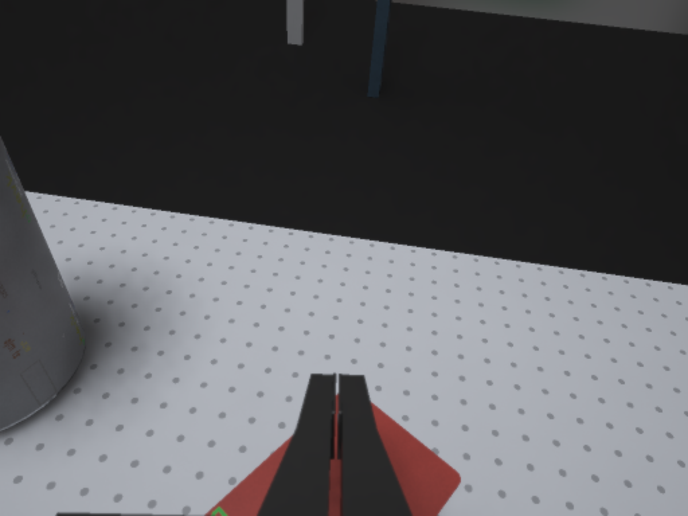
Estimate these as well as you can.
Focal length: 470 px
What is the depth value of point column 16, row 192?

14 cm

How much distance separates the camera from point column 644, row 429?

18 cm

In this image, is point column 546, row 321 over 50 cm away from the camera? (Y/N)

N

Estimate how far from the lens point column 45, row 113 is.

195 cm

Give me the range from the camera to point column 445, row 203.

164 cm

